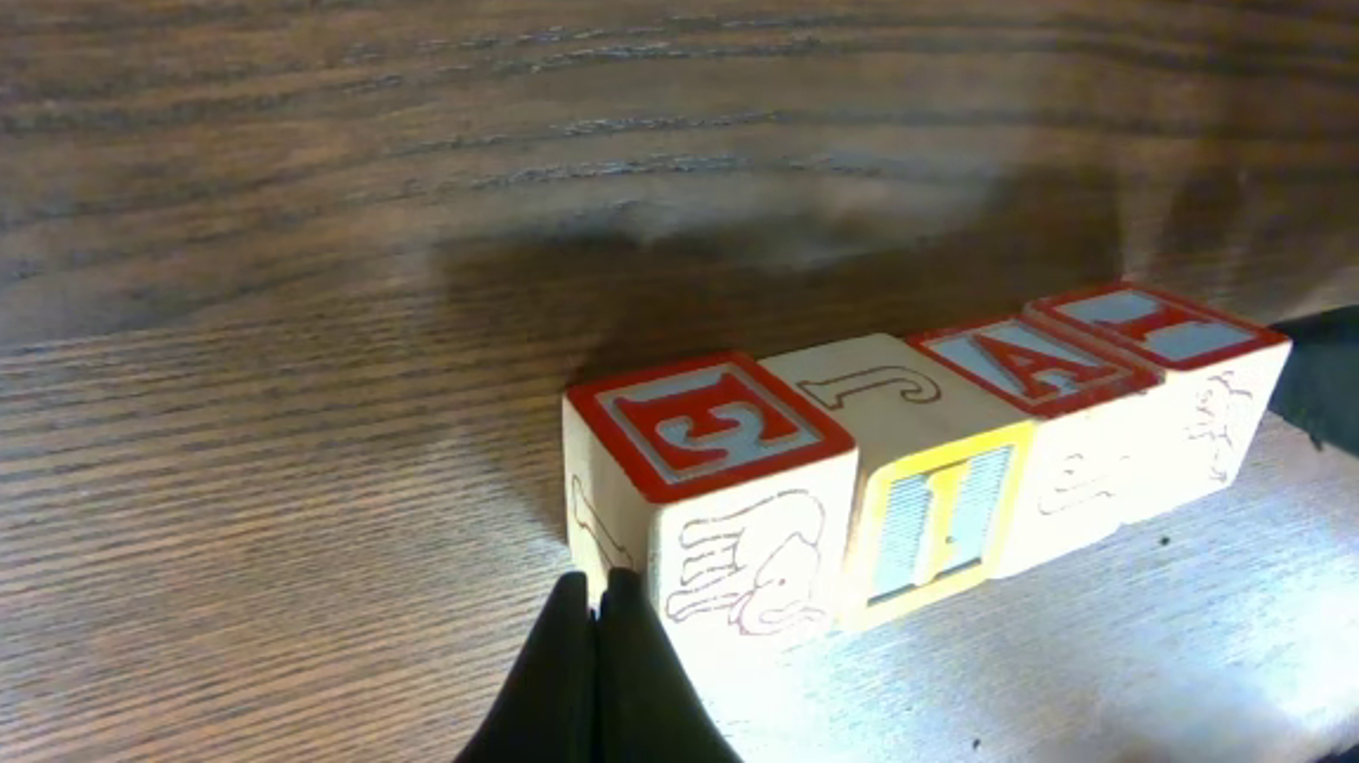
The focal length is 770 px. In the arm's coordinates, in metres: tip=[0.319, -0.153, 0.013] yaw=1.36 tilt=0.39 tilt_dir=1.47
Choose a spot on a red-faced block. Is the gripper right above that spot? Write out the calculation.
Red-faced block: pixel (1213, 353)
Going straight down, the gripper lands at: (536, 499)
Error right in the image ≈ 0.109 m
Error up in the image ≈ 0.017 m
Image right, in the arm's axes = (cos(yaw), sin(yaw)) = (cos(1.36), sin(1.36)) = (0.209, 0.978)
Image up, in the arm's axes = (-sin(yaw), cos(yaw)) = (-0.978, 0.209)
Move = error right · image right + error up · image up = 0.109 · (0.209, 0.978) + 0.017 · (-0.978, 0.209) = (0.006, 0.110) m
Target = tip + move = (0.319, -0.153) + (0.006, 0.110) = (0.325, -0.043) m
Distance to move = √(0.006² + 0.110²) = 0.110 m
Lined up (within 0.02 m)? 0.110 ≥ 0.02, so no
